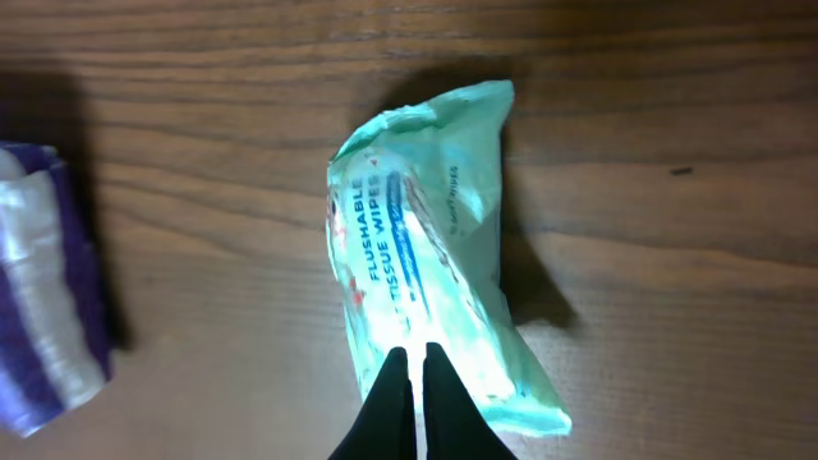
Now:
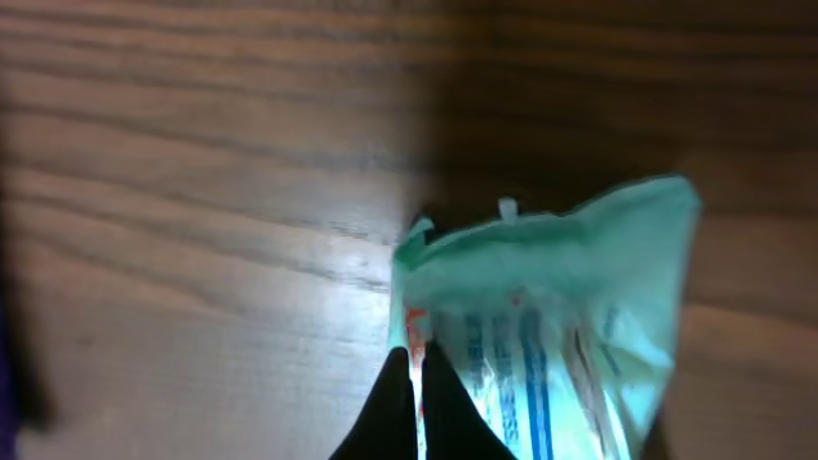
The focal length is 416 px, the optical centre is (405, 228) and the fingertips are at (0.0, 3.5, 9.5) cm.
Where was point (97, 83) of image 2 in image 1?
[148, 104]
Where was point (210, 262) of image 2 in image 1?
[225, 220]
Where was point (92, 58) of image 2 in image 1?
[144, 88]
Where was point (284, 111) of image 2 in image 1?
[259, 113]
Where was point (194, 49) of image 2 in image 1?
[203, 77]
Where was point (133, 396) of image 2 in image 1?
[182, 320]
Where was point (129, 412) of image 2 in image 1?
[181, 332]
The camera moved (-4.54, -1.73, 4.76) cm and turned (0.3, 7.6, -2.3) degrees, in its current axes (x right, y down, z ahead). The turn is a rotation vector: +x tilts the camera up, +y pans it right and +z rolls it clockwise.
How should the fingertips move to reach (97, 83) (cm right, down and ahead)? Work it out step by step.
Match in image 1: (148, 104)
Lens distortion: small
With the camera's turn undone = (148, 104) rotated by (-0.3, -7.6, 2.3) degrees = (71, 82)
Disparity in x = 71 - 97 = -26 px
Pixels from centre = 71 - 405 = -334 px
Depth = (focal length * move right - pixels from centre * move ahead) / disparity = (416 * (-4.54) - (-334) * 4.76) / (-26) = (-1888.64 - (-1589.84)) / (-26) = -298.8 / (-26) = 11.5 cm
Right of the camera = (x - centre x) * depth / focal length = (97 - 405) * 11.5 / 416 = -8.5 cm
Down from the camera = (y - centre y) * depth / focal length = (83 - 228) * 11.5 / 416 = -4.0 cm
From the fingertips = (right, down, depth) - fingertips = (-8.5, -4.0, 11.5) - (0.0, 3.5, 9.5) = (-8.5, -7.5, 2.0) cm
Would the fingertips close on that exact spot? no
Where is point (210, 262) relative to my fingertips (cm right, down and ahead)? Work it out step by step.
Match in image 1: (225, 220)
Lens distortion: small
With the camera's turn undone = (225, 220) rotated by (-0.3, -7.6, 2.3) degrees = (156, 213)
Disparity in x = 156 - 210 = -54 px
Pixels from centre = 156 - 405 = -249 px
Depth = (focal length * move right - pixels from centre * move ahead) / disparity = (416 * (-4.54) - (-249) * 4.76) / (-54) = (-1888.64 - (-1185.24)) / (-54) = -703.4 / (-54) = 13.0 cm
Right of the camera = (x - centre x) * depth / focal length = (210 - 405) * 13.0 / 416 = -6.1 cm
Down from the camera = (y - centre y) * depth / focal length = (262 - 228) * 13.0 / 416 = 1.1 cm
From the fingertips = (right, down, depth) - fingertips = (-6.1, 1.1, 13.0) - (0.0, 3.5, 9.5) = (-6.1, -2.4, 3.5) cm
Would the fingertips close on that exact spot? no
